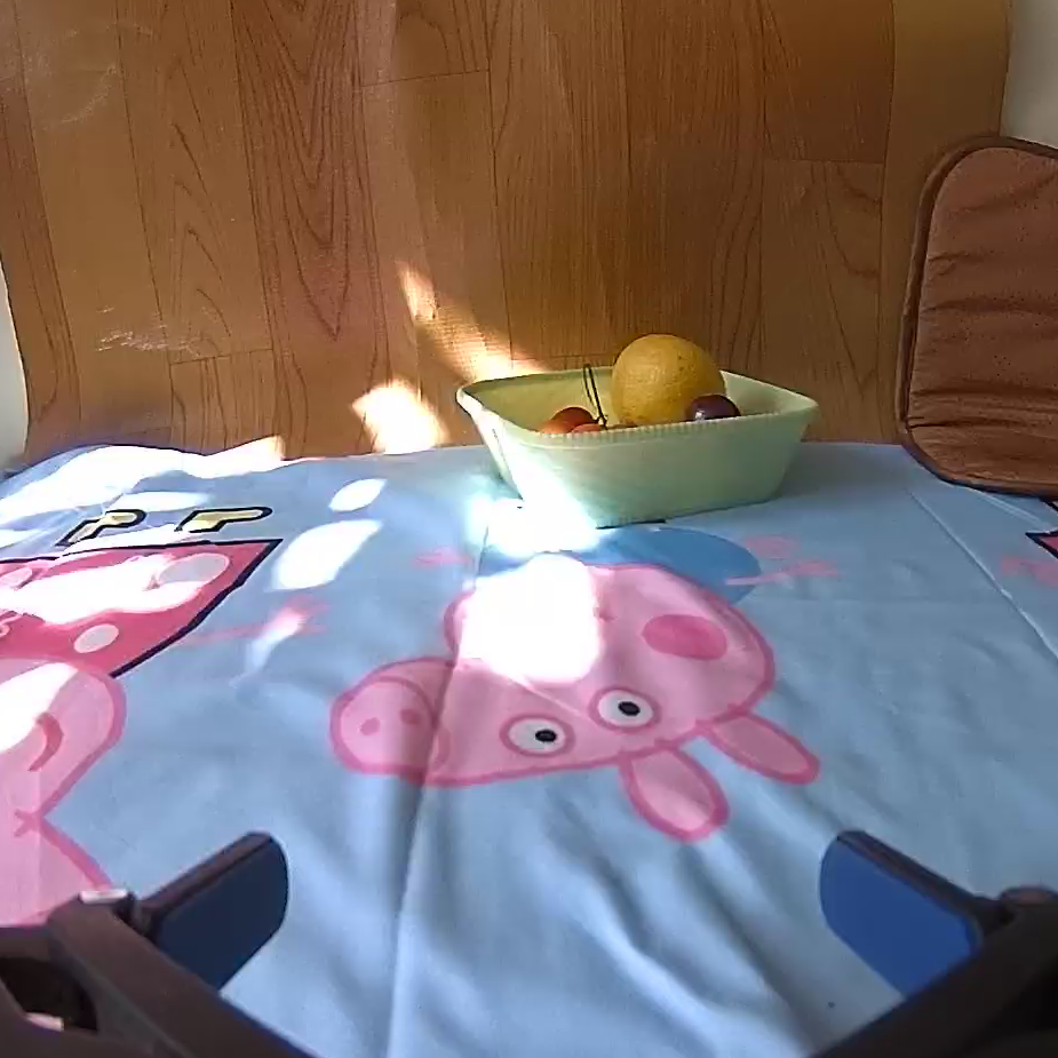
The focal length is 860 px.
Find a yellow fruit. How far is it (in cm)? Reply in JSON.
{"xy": [665, 379], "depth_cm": 44.1}
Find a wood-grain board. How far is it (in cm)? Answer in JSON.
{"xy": [488, 143], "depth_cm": 49.6}
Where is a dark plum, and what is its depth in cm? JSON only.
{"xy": [712, 410], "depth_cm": 42.1}
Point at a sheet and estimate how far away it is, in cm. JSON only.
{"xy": [569, 887], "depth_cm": 22.4}
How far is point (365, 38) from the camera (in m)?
0.457
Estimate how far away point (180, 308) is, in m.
0.566
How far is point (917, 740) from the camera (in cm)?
26.6
